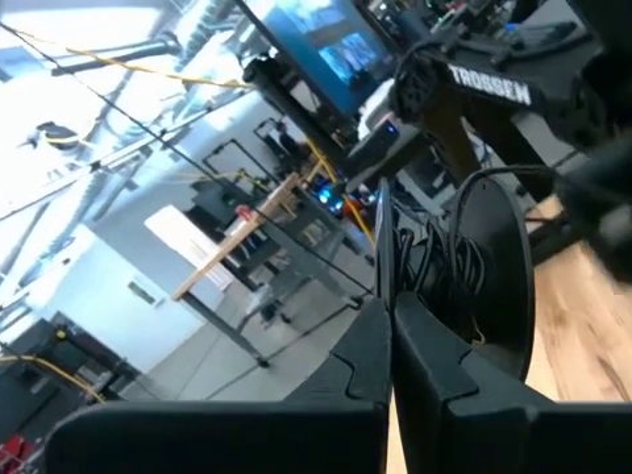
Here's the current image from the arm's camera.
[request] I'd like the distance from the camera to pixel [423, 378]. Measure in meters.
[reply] 0.069 m.
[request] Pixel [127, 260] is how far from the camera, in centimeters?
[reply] 504.3 cm.
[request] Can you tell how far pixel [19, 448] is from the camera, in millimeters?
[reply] 2311 mm.
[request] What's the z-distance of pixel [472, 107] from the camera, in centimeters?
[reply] 99.0 cm.
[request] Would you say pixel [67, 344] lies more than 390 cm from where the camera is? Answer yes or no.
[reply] No.
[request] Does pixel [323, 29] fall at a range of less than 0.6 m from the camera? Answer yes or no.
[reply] No.
